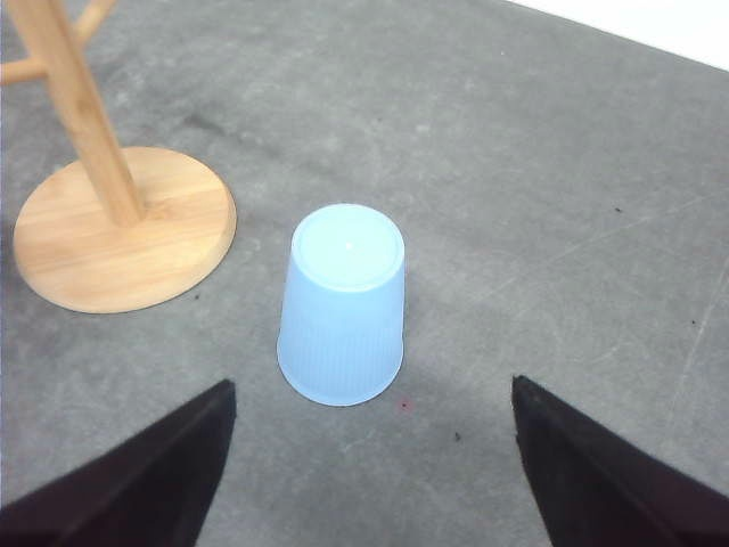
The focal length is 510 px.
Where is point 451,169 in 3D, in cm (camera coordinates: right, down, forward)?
(6.8, -9.0, 45.4)

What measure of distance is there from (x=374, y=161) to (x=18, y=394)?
30.7 centimetres

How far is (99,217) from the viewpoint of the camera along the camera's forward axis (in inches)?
14.55

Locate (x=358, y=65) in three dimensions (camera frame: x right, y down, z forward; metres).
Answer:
(-0.016, -0.211, 0.529)

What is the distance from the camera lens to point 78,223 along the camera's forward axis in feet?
1.198

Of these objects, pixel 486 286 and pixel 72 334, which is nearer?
pixel 72 334

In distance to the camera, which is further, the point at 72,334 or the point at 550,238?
the point at 550,238

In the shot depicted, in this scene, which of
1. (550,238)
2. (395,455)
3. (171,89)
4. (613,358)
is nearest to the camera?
(395,455)

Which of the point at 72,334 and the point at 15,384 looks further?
the point at 72,334

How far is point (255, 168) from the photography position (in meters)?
0.432

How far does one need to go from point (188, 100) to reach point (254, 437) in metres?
0.321

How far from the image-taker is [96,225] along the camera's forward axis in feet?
1.200

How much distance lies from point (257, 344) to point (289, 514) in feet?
0.349

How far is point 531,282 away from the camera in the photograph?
0.389m

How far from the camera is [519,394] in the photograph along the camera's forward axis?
119 millimetres

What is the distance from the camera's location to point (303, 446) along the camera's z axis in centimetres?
30.4

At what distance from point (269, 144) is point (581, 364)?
30.7 centimetres

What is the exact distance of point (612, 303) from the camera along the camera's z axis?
1.261 ft

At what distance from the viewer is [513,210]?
0.431 meters

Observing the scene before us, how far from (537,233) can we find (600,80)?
246mm

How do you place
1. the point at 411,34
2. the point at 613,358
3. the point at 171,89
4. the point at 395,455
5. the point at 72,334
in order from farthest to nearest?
the point at 411,34 → the point at 171,89 → the point at 613,358 → the point at 72,334 → the point at 395,455

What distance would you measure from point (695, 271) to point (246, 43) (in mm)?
468

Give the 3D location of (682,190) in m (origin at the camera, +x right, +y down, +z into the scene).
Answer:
(0.276, -0.073, 0.464)
